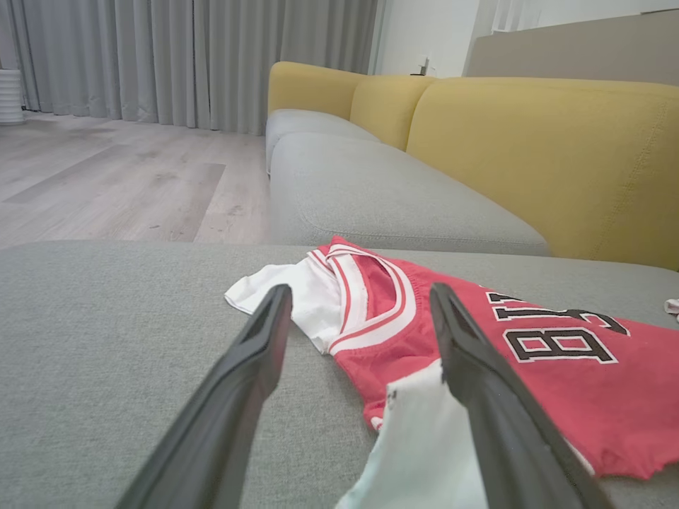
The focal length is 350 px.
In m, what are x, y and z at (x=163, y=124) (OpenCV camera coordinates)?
(-1.620, -1.195, 3.290)

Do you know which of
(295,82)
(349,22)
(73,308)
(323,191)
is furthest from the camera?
(349,22)

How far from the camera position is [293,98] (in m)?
2.650

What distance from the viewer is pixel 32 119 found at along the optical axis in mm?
2734

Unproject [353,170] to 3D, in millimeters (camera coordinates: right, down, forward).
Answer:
(38, -214, 887)

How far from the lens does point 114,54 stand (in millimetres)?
3007

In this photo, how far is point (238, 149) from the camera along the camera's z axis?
8.983ft

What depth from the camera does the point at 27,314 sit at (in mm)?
256

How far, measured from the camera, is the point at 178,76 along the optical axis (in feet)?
10.383

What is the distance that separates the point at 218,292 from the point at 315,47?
357.9cm

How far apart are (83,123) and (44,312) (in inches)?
130.28

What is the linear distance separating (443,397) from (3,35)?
4.169 metres

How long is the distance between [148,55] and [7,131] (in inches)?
51.18

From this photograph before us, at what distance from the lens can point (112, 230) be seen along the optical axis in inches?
47.64

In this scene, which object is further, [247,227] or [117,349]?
[247,227]

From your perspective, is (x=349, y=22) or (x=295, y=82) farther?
(x=349, y=22)

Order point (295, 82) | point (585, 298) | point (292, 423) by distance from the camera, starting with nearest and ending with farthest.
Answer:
point (292, 423)
point (585, 298)
point (295, 82)

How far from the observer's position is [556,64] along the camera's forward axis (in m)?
1.176

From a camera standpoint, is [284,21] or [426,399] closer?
[426,399]

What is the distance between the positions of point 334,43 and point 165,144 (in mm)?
1859

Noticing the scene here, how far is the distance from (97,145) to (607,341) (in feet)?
9.015

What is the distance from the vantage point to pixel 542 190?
31.58 inches

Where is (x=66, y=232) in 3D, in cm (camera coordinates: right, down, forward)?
(-89.4, -7.3, 116.3)
